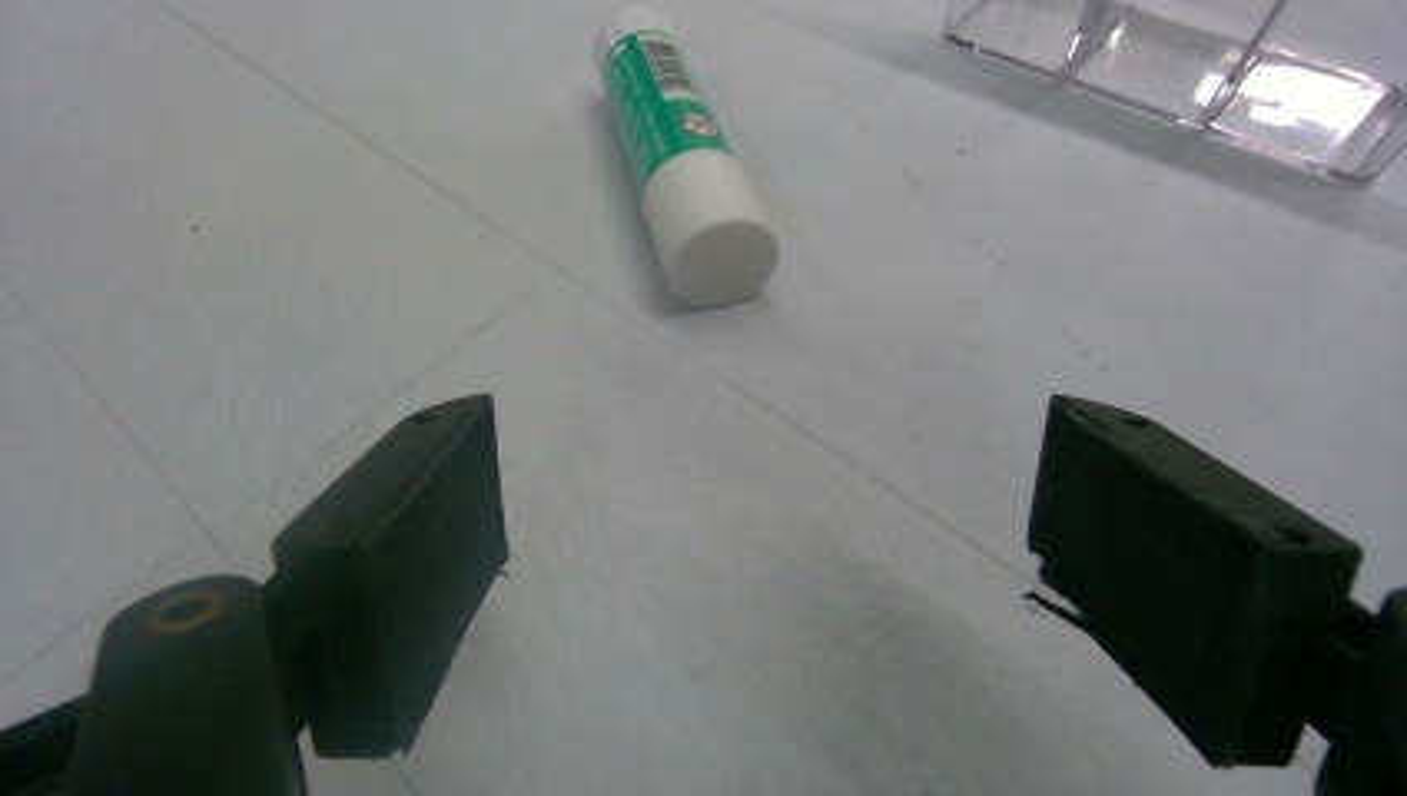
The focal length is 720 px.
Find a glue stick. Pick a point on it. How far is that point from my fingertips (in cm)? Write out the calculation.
Where the fingertips would meet: at (759, 439), depth ≈ 11.2 cm
Glue stick: at (715, 240), depth ≈ 15.3 cm
Forward = object depth - fingertip depth = 15.3 - 11.2 = 4.1 cm
Right of the fingertips ≈ -0.6 cm
Down from the fingertips ≈ -4.0 cm
Straight-line distance = √(forward² + right² + down²) = √(4.1² + (-0.6)² + (-4.0)²) = 5.8 cm
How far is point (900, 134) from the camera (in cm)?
20.9
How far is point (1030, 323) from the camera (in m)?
0.167
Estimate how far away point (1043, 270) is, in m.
0.177
